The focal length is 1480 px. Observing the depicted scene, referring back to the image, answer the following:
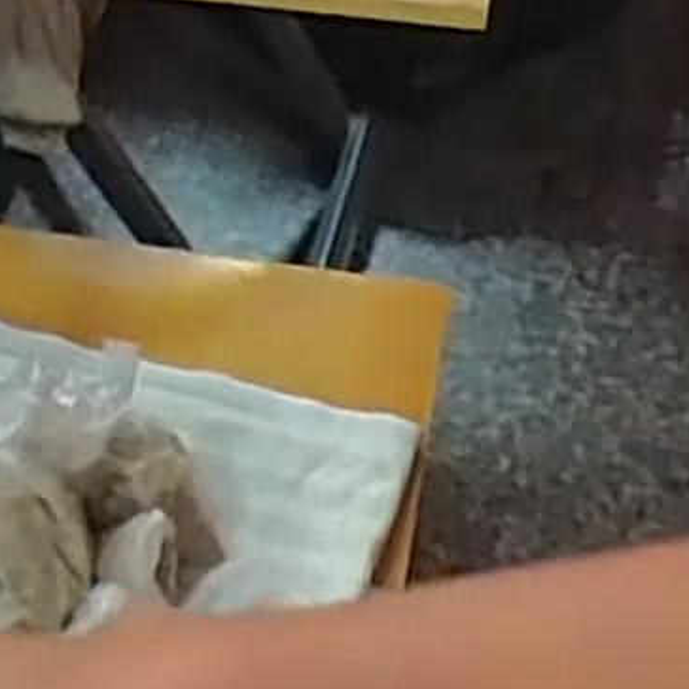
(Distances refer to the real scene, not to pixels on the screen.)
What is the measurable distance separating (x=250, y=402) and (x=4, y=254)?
0.138 metres

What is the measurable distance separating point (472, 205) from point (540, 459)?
0.977ft

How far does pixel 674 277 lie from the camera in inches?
50.54

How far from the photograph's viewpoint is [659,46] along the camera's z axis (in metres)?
1.341

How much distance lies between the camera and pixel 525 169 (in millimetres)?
1386

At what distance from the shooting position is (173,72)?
1378 mm

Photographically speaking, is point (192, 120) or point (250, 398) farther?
point (192, 120)

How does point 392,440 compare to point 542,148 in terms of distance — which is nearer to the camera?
point 392,440

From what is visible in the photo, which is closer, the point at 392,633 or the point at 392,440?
the point at 392,633

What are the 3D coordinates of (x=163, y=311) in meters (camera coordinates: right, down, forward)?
(-0.076, -0.014, 0.626)

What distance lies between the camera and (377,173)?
1.369 metres

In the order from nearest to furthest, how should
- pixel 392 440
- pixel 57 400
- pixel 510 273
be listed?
pixel 57 400
pixel 392 440
pixel 510 273

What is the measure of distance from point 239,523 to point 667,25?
0.924 meters

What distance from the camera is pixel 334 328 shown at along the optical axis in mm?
618

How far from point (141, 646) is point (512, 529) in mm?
800

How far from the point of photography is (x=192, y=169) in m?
1.369

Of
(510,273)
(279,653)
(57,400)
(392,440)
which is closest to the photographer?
(279,653)

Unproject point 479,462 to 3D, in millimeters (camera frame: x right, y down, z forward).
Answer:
(103, 89, 1179)

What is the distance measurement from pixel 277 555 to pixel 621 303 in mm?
793

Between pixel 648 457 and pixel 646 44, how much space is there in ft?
1.261

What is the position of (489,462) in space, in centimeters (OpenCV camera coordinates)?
(11.0, 8.9, 117.9)

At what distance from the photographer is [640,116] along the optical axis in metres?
1.372

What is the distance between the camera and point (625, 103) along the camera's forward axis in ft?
4.485
